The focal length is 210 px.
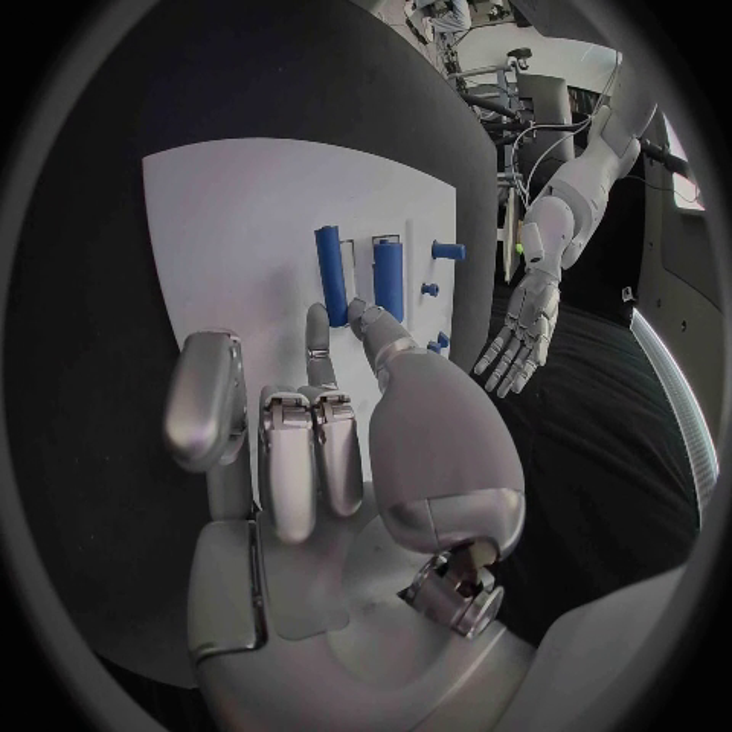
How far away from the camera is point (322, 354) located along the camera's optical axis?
0.128 meters

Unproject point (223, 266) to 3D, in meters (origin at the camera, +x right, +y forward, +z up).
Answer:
(-0.086, 0.105, 0.050)

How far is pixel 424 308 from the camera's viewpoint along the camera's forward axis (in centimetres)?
27.7

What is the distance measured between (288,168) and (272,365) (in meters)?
0.118

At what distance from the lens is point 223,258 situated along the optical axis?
0.339ft

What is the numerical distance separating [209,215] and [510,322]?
41.8 cm

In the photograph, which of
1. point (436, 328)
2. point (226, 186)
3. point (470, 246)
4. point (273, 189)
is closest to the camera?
point (226, 186)

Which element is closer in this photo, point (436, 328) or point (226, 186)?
point (226, 186)

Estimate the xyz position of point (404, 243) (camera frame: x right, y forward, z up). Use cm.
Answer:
(5.1, 22.1, 11.6)

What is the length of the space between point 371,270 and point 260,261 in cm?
9.4

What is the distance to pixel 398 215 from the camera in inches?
8.03

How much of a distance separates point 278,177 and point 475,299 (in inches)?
20.68

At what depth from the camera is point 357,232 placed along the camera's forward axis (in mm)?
171

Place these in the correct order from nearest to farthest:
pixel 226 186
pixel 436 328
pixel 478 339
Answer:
pixel 226 186
pixel 436 328
pixel 478 339

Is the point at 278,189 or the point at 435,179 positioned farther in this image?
the point at 435,179

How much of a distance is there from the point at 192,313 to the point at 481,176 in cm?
62.2

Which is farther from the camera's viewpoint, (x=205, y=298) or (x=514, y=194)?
(x=514, y=194)

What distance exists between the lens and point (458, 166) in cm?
29.4

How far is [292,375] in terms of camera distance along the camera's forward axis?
0.521ft

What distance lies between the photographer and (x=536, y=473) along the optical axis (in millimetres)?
640

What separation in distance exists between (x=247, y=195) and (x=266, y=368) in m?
0.097

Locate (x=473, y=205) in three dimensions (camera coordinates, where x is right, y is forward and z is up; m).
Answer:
(0.256, 0.372, 0.295)

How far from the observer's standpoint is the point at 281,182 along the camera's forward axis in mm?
115
